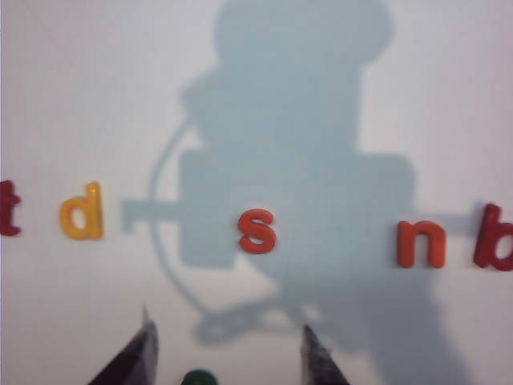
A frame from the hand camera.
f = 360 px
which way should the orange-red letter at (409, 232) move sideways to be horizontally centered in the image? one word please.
left
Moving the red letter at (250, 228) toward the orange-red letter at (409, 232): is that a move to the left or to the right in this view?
right
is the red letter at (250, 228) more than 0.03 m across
Nope.
